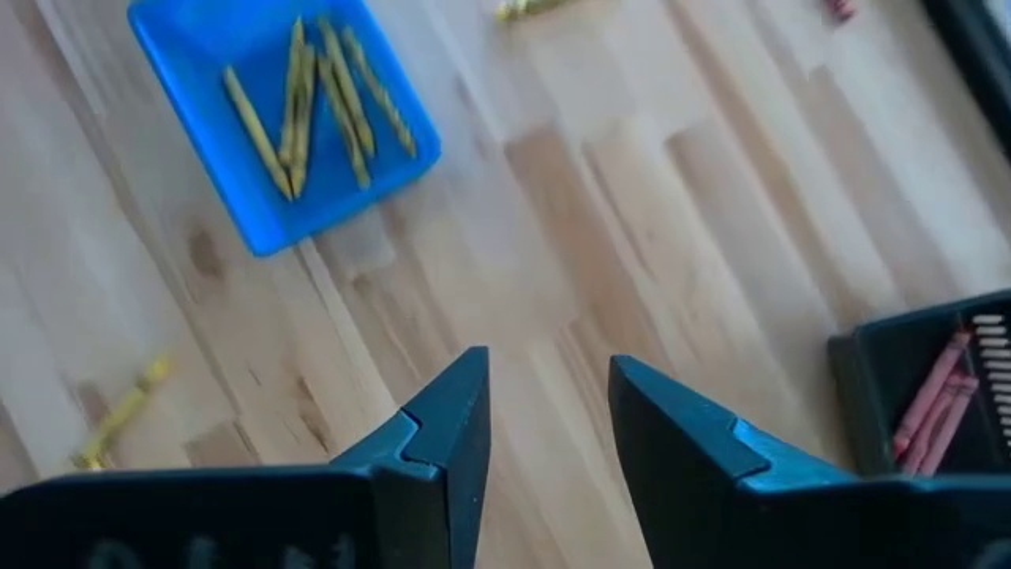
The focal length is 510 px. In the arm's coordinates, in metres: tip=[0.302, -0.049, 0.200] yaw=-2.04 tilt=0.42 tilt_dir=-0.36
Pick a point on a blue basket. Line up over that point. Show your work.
Blue basket: at (201, 37)
Going straight down, the gripper lands at: (547, 334)
Gap right in the image ~ -0.204 m
Gap up in the image ~ 0.176 m
Image right, in the arm's axes = (cos(yaw), sin(yaw)) = (cos(-2.04), sin(-2.04)) = (-0.452, -0.892)
Image up, in the arm's axes = (-sin(yaw), cos(yaw)) = (0.892, -0.452)
Move = gap right * image right + gap up * image up = -0.204 * (-0.452, -0.892) + 0.176 * (0.892, -0.452) = (0.249, 0.102) m
Goal = tip + move = (0.302, -0.049) + (0.249, 0.102) = (0.551, 0.053) m
Length of the move = sqrt(0.249**2 + 0.102**2) = 0.269 m
Already lined up (within 0.02 m)? 0.269 >= 0.02, so no
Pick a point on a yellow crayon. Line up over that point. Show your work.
Yellow crayon: at (335, 54)
Going straight down, the gripper lands at: (547, 334)
Gap right in the image ~ -0.131 m
Gap up in the image ~ 0.174 m
Image right, in the arm's axes = (cos(yaw), sin(yaw)) = (cos(-2.04), sin(-2.04)) = (-0.452, -0.892)
Image up, in the arm's axes = (-sin(yaw), cos(yaw)) = (0.892, -0.452)
Move = gap right * image right + gap up * image up = -0.131 * (-0.452, -0.892) + 0.174 * (0.892, -0.452) = (0.214, 0.038) m
Goal = tip + move = (0.302, -0.049) + (0.214, 0.038) = (0.516, -0.011) m
Length of the move = sqrt(0.214**2 + 0.038**2) = 0.217 m
Already lined up (within 0.02 m)? 0.217 >= 0.02, so no
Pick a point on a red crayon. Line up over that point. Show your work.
Red crayon: at (950, 356)
Going straight down, the gripper lands at: (547, 334)
Gap right in the image ~ 0.244 m
Gap up in the image ~ -0.013 m
Image right, in the arm's axes = (cos(yaw), sin(yaw)) = (cos(-2.04), sin(-2.04)) = (-0.452, -0.892)
Image up, in the arm's axes = (-sin(yaw), cos(yaw)) = (0.892, -0.452)
Move = gap right * image right + gap up * image up = 0.244 * (-0.452, -0.892) + (-0.013) * (0.892, -0.452) = (-0.122, -0.212) m
Goal = tip + move = (0.302, -0.049) + (-0.122, -0.212) = (0.180, -0.261) m
Length of the move = sqrt((-0.122)**2 + (-0.212)**2) = 0.245 m
Already lined up (within 0.02 m)? 0.245 >= 0.02, so no
